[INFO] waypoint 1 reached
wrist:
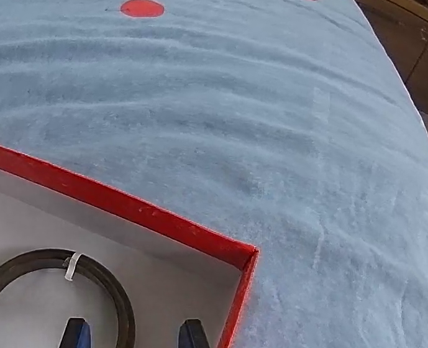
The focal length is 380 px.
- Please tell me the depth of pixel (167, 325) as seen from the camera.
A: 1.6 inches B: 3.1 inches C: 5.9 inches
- C: 5.9 inches
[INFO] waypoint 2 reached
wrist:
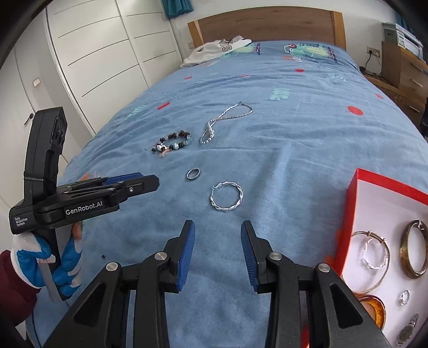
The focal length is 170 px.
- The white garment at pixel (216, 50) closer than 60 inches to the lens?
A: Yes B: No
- A: Yes
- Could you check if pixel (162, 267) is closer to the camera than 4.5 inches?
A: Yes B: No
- A: Yes
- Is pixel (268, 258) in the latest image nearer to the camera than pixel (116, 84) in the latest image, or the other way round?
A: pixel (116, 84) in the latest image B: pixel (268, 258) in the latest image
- B: pixel (268, 258) in the latest image
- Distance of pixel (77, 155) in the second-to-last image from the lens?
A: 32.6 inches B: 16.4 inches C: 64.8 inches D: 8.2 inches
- D: 8.2 inches
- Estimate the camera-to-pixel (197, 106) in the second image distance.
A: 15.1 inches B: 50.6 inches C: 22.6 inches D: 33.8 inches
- A: 15.1 inches
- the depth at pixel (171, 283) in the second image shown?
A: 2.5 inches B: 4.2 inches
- A: 2.5 inches
